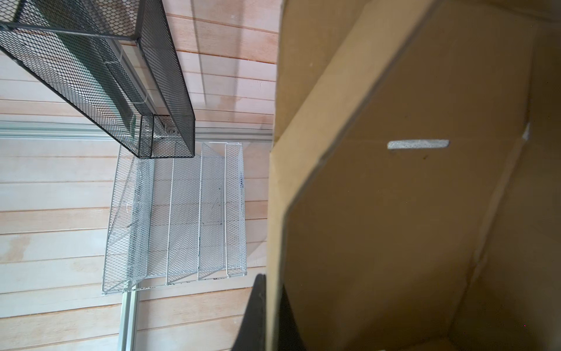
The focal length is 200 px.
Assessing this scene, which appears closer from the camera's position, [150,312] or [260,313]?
[260,313]

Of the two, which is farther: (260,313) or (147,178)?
(147,178)

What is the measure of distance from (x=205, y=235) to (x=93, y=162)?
401 millimetres

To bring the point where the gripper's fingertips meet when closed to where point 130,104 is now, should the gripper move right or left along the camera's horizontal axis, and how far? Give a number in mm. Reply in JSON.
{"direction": "left", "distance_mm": 277}

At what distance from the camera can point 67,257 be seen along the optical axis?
52.8cm

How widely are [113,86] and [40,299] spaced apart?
567mm

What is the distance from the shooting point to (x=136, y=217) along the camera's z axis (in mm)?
519

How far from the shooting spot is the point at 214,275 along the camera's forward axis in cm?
57.3

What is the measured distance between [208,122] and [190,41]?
0.889 feet

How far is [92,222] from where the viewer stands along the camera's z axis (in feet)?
1.838

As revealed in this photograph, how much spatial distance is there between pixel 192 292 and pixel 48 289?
1.167ft

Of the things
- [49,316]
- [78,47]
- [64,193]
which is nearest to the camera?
[78,47]

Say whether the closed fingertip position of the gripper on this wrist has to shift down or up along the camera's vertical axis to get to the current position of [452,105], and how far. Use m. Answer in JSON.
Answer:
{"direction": "up", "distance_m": 0.093}

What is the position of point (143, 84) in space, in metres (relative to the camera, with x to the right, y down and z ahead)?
(-0.276, -0.180, 0.429)

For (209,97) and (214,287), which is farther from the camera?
(214,287)

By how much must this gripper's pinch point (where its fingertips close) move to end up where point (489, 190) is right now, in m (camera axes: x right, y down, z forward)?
(0.179, -0.037, 0.064)

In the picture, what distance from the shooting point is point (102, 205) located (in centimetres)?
57.5

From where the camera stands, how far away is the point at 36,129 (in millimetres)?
563

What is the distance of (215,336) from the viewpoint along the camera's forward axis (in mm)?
551

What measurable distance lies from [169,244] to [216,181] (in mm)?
209

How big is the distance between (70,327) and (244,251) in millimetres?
475

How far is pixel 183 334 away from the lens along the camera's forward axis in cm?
53.7

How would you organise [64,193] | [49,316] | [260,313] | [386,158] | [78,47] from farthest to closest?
[64,193], [49,316], [78,47], [386,158], [260,313]

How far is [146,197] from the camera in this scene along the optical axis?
555 mm

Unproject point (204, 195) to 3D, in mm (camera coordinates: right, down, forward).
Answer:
(-198, 63, 605)

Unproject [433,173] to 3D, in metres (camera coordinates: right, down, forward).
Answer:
(0.124, 0.000, 0.148)

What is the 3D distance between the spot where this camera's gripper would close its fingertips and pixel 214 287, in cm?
57.3
